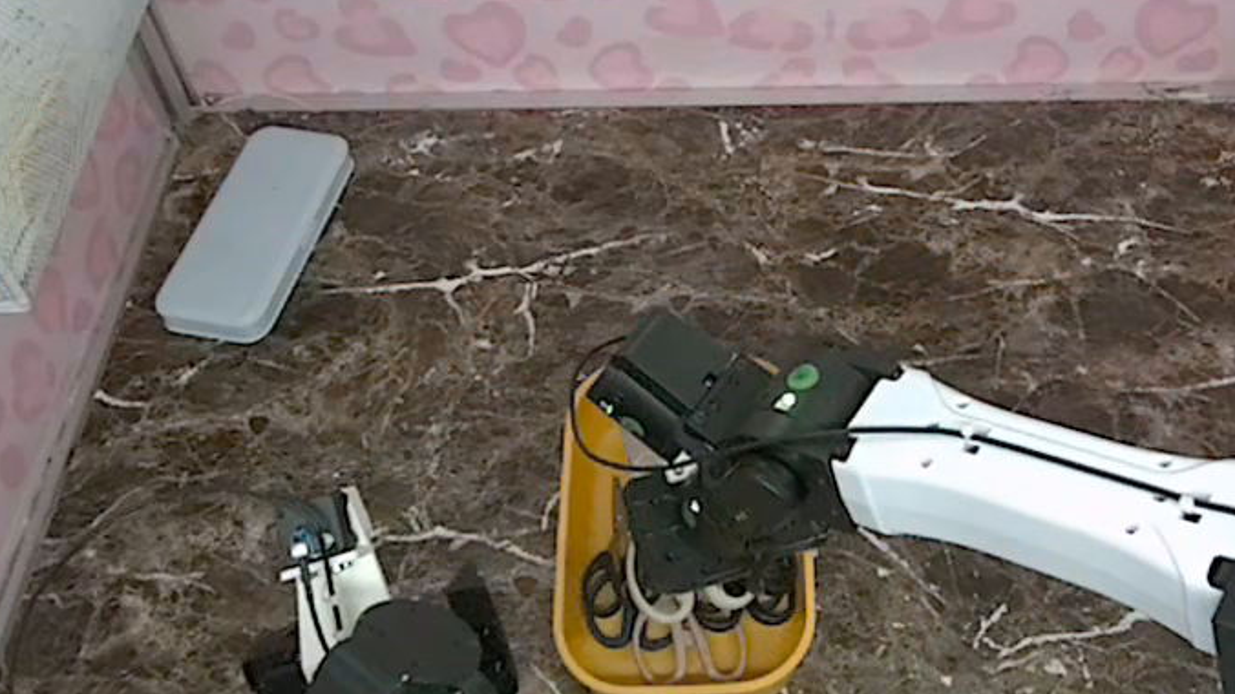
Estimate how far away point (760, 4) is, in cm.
119.9
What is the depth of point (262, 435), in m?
1.021
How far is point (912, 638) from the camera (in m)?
0.916
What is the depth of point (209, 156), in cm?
120.2
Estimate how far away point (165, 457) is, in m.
1.012
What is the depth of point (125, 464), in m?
1.007
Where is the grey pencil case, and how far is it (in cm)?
(263, 216), 113.3 cm
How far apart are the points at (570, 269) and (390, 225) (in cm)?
16.3
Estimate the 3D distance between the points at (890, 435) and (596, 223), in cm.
58.3
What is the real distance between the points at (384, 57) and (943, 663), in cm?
71.9
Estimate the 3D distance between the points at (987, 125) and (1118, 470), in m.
0.696
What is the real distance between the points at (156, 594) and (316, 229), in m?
0.320
